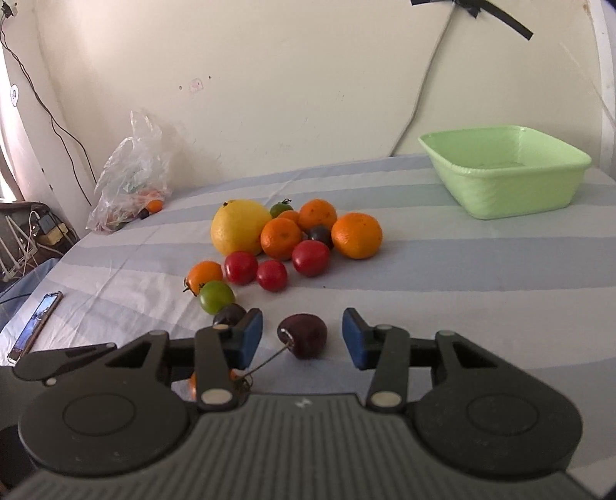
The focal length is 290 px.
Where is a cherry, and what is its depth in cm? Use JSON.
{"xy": [304, 335], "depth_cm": 16.2}
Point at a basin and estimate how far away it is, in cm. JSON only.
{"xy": [504, 169], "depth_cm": 17.9}
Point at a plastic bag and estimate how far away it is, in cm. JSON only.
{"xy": [131, 185], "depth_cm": 54.1}
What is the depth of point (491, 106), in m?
0.335
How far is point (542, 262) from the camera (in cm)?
16.2
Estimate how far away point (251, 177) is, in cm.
56.7
